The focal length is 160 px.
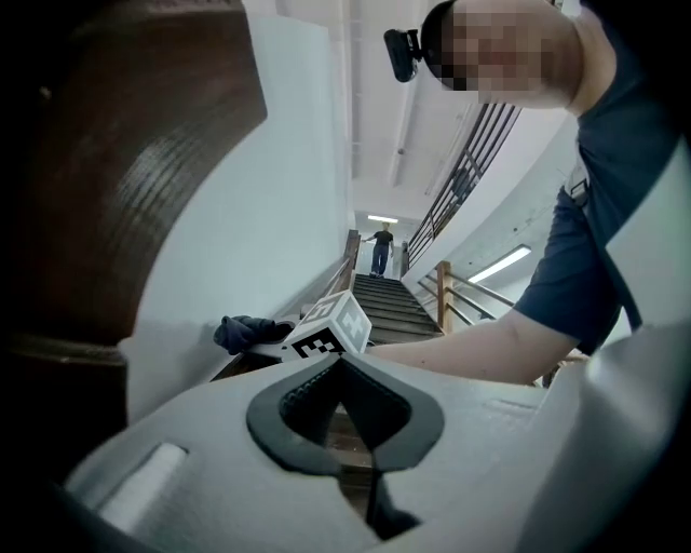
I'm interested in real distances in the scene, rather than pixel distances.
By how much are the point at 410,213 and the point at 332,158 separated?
416.2cm

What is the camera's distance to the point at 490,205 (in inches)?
45.29

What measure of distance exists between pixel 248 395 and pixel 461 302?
7.829 ft

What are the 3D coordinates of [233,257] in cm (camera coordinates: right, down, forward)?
(-20.1, -3.3, 25.8)

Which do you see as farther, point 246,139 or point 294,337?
point 246,139

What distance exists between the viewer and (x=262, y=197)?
0.309 metres

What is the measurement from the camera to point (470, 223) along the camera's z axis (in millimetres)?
1484

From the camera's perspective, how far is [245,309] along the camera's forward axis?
31.2 cm

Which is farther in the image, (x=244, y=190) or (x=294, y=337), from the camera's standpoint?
(x=244, y=190)

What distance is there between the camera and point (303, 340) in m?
0.156

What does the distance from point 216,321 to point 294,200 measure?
38.7cm

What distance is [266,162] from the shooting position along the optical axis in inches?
11.22

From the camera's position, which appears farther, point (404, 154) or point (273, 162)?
point (404, 154)

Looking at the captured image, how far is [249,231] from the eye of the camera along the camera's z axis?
293 millimetres

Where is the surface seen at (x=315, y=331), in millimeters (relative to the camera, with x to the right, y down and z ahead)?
(-29, 54, 152)

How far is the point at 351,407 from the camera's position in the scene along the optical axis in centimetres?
9.1

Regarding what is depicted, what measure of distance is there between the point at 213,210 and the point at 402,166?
4.738 meters
